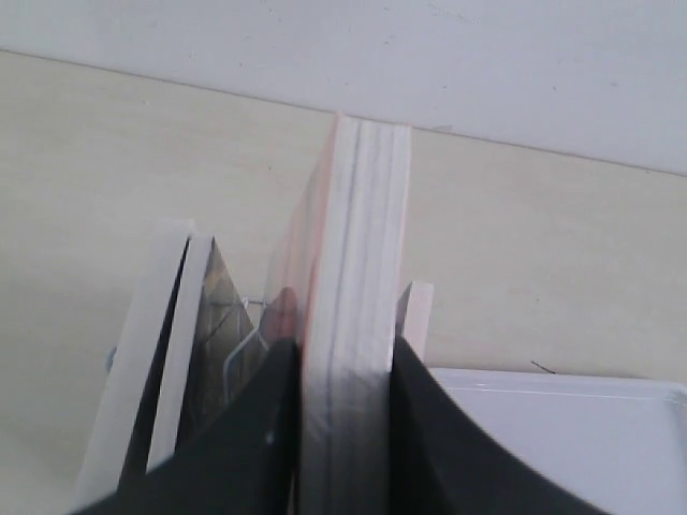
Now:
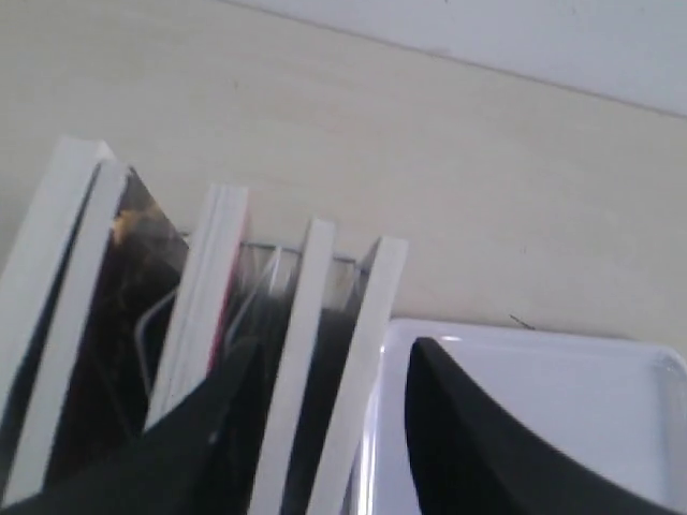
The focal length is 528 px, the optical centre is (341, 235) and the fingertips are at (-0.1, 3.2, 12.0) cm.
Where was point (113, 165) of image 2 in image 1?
[197, 237]
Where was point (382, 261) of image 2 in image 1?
[413, 302]
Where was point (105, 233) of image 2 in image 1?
[199, 289]
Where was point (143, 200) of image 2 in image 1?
[219, 264]
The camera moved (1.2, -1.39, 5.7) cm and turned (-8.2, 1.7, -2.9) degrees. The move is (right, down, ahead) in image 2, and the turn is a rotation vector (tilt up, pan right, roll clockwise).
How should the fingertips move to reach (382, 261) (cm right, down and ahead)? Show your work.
In image 1: (413, 302)
Lens distortion: small
Without the rotation = (413, 302) rotated by (8.2, -1.7, 2.9) degrees = (395, 229)
Parallax in y = 229 − 261 = -32 px
Pixels from centre = 229 − 235 = -6 px
Depth = (focal length × move down − pixels from centre × move ahead) / parallax = (528 × (-1.39) − (-6) × 5.7) / (-32) = (-733.92 − (-34.2)) / (-32) = -699.72 / (-32) = 21.9 cm
Right of the camera = (x − centre x) × depth / focal length = (382 − 341) × 21.9 / 528 = 1.7 cm
Down from the camera = (y − centre y) × depth / focal length = (261 − 235) × 21.9 / 528 = 1.1 cm
From the fingertips = (right, down, depth) − fingertips = (1.7, 1.1, 21.9) − (-0.1, 3.2, 12.0) = (1.8, -2.1, 9.9) cm
Between the fingers? no
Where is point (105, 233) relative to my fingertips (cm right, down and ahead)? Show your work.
In image 1: (199, 289)
Lens distortion: small
Without the rotation = (199, 289) rotated by (8.2, -1.7, 2.9) degrees = (182, 206)
Parallax in x = 182 − 105 = 77 px
Pixels from centre = 182 − 341 = -159 px
Depth = (focal length × move right − pixels from centre × move ahead) / parallax = (528 × 1.2 − (-159) × 5.7) / 77 = (633.6 − (-906.3)) / 77 = 1539.9 / 77 = 20.0 cm
Right of the camera = (x − centre x) × depth / focal length = (105 − 341) × 20.0 / 528 = -8.9 cm
Down from the camera = (y − centre y) × depth / focal length = (233 − 235) × 20.0 / 528 = -0.1 cm
From the fingertips = (right, down, depth) − fingertips = (-8.9, -0.1, 20.0) − (-0.1, 3.2, 12.0) = (-8.8, -3.3, 8.0) cm
Between the fingers? no
